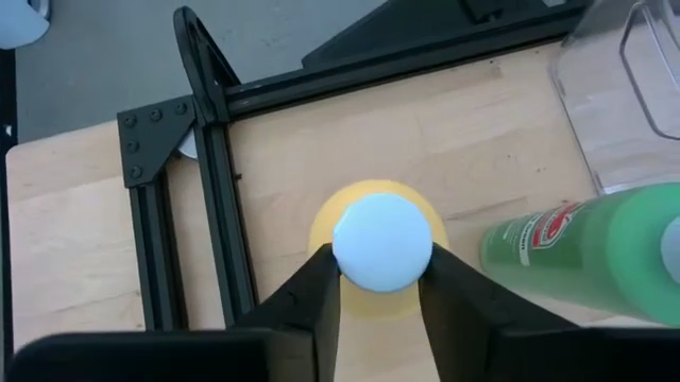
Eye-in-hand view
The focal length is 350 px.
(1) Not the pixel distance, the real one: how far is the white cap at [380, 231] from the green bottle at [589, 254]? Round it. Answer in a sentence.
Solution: The straight-line distance between the white cap at [380, 231] and the green bottle at [589, 254] is 9 centimeters.
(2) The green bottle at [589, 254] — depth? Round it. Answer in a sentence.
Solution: The z-distance from the camera to the green bottle at [589, 254] is 12 centimeters.
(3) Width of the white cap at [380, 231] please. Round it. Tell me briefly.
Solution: The white cap at [380, 231] has a width of 3 centimeters.
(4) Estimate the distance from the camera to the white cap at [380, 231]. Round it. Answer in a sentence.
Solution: Looking through the camera, the white cap at [380, 231] is about 9 centimeters away.
